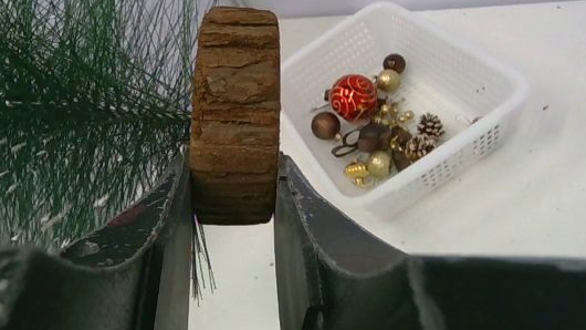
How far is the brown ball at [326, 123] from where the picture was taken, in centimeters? 69.8 centimeters.
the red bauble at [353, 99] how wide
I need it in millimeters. 73 millimeters.
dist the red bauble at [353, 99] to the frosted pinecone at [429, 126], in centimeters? 12.2 centimeters.
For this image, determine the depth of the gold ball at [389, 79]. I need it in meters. 0.704 meters.
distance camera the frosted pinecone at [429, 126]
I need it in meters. 0.596 meters.
